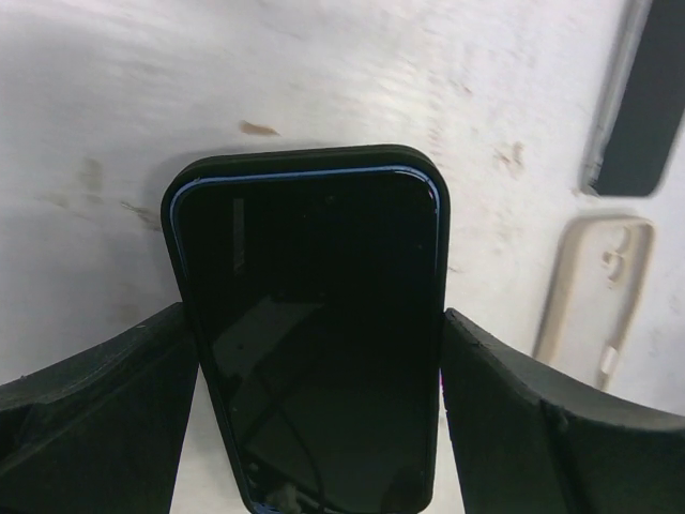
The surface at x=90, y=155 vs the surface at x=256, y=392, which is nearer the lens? the surface at x=90, y=155
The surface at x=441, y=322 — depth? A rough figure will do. ~14 cm
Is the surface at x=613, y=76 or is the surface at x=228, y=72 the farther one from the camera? the surface at x=613, y=76
